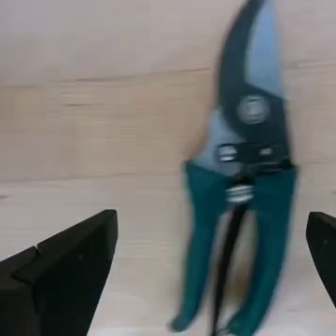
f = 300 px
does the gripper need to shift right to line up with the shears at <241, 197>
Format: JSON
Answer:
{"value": true}
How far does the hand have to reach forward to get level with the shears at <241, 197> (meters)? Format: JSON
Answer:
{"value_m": 0.030}
